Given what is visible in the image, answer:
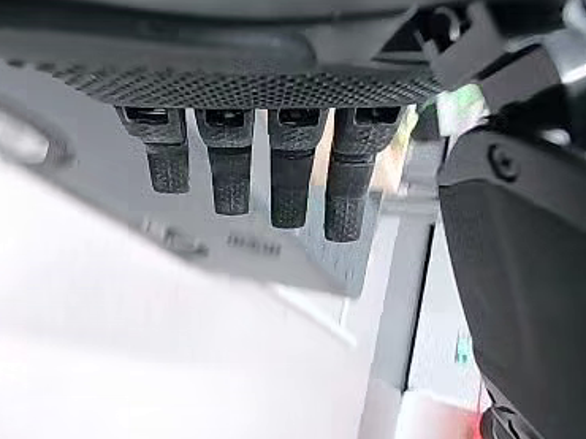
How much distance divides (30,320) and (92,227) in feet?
0.632

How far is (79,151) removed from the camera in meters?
0.633

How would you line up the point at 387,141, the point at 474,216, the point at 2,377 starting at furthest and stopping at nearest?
the point at 2,377 → the point at 387,141 → the point at 474,216

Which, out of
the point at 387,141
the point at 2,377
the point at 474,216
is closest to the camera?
the point at 474,216

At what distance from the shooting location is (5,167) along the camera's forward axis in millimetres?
690

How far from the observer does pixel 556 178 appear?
6.4 cm

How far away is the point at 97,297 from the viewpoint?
0.879 m

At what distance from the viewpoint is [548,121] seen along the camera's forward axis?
64 millimetres

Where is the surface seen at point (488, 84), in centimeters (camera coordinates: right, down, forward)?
(2.5, -1.7, 6.6)

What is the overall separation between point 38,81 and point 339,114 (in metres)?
0.449

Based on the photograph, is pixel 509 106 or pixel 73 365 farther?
pixel 73 365

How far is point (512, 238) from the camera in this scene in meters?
0.073

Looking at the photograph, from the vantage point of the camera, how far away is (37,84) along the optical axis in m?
0.478

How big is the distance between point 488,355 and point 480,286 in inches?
0.58

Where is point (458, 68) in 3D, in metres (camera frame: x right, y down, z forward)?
(0.021, -0.019, 0.065)

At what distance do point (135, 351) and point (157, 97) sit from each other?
1.000 metres

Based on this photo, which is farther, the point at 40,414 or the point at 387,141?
the point at 40,414

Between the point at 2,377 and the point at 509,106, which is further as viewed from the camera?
the point at 2,377

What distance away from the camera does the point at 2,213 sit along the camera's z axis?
693mm

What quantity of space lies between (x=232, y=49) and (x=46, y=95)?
513 millimetres

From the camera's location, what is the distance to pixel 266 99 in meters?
0.085

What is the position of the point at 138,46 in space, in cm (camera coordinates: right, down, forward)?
(-1.9, -2.1, 6.0)

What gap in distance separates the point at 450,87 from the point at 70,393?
943 mm
